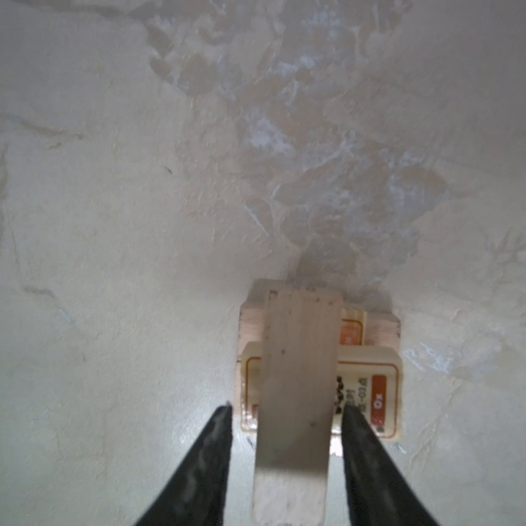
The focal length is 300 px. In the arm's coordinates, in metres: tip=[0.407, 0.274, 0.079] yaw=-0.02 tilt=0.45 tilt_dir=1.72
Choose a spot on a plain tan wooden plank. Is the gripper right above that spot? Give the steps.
Plain tan wooden plank: pixel (302, 311)
Going straight down, the gripper lands at: (284, 426)
Error right in the picture ≈ 0.006 m
Error up in the picture ≈ 0.035 m
Picture right, in the arm's axes = (cos(yaw), sin(yaw)) = (cos(-0.02), sin(-0.02)) = (1.000, -0.020)
Picture up, in the arm's axes = (-sin(yaw), cos(yaw)) = (0.020, 1.000)
Move = error right × picture right + error up × picture up = 0.006 × (1.000, -0.020) + 0.035 × (0.020, 1.000) = (0.007, 0.035) m
Target = tip + move = (0.407, 0.274) + (0.007, 0.035) = (0.414, 0.309) m
Distance to move = √(0.007² + 0.035²) = 0.036 m
Lined up (within 0.02 m)? 0.036 ≥ 0.02, so no
